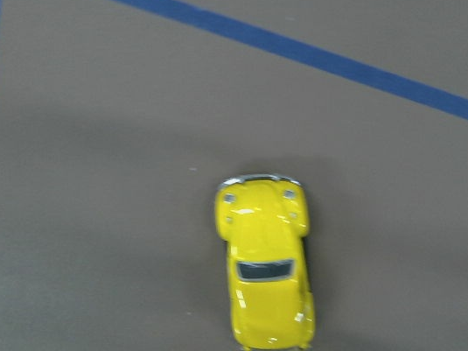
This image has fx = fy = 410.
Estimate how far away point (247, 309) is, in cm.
20.8
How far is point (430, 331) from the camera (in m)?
0.251
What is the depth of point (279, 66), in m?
0.209
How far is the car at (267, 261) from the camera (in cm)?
21.3
